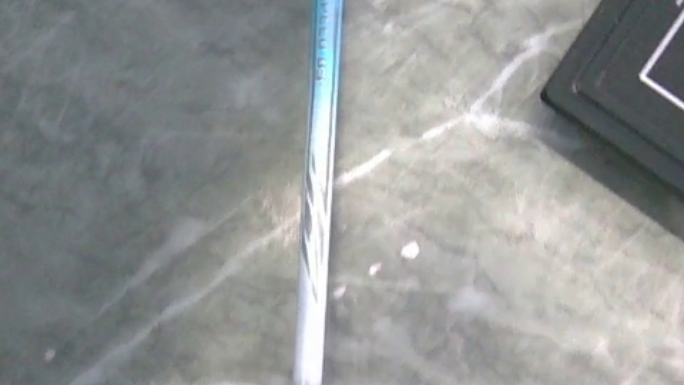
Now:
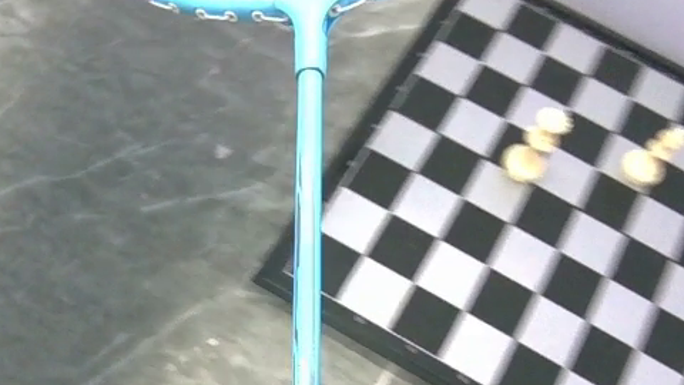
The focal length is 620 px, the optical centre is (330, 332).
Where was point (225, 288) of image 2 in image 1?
[448, 108]
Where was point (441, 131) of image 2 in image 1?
out of view
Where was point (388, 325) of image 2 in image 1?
out of view
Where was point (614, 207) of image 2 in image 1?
out of view
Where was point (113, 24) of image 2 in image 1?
out of view
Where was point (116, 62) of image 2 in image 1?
out of view
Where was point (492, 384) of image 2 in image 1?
out of view
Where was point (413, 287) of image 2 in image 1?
out of view
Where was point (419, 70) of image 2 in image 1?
out of view
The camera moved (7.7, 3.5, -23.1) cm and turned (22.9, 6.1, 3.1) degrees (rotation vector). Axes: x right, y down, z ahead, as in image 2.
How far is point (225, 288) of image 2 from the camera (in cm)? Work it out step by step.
Match in image 1: (448, 108)
Lens distortion: small
With the camera's turn undone = (448, 108) rotated by (-22.9, -6.1, -3.1) degrees = (370, 362)
Shift in x = 370 − 225 = 145 px
Pixels from centre = 370 − 330 = 40 px
Depth = (focal length × move right − pixels from centre × move ahead) ÷ shift = (620 × 7.7 − 40 × (-23.1)) ÷ 145 = (4774 − (-924)) ÷ 145 = 5698 ÷ 145 = 39.3 cm
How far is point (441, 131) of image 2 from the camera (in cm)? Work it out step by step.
Match in image 1: out of view, so can't triangulate
Depth by eye ≈ 42.3 cm
